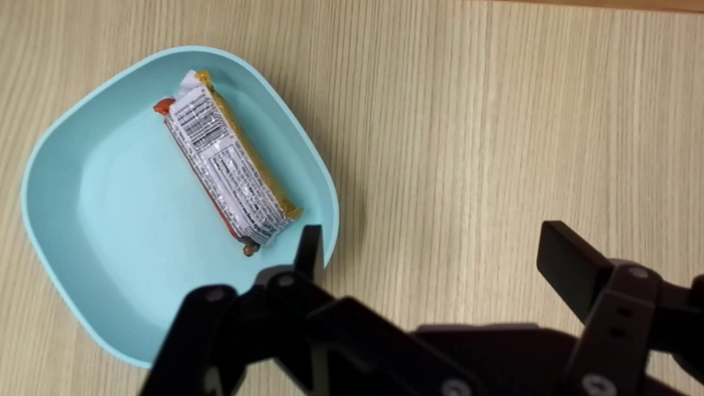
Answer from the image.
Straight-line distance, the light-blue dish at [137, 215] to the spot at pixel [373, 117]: 0.18 m.
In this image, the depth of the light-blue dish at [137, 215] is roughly 0.29 m.
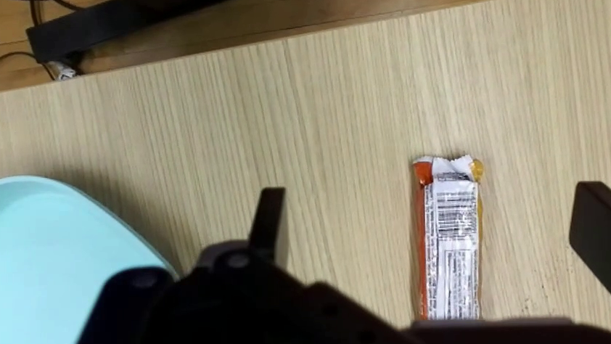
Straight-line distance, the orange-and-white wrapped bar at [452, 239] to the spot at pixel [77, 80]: 0.28 m.
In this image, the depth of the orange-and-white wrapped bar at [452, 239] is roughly 0.34 m.
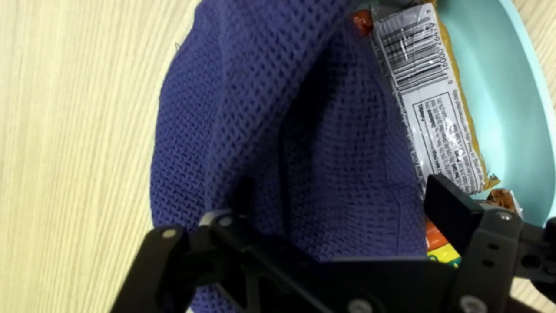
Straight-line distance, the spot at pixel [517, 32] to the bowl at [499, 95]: 0.04 m.
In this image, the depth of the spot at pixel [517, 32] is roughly 0.15 m.
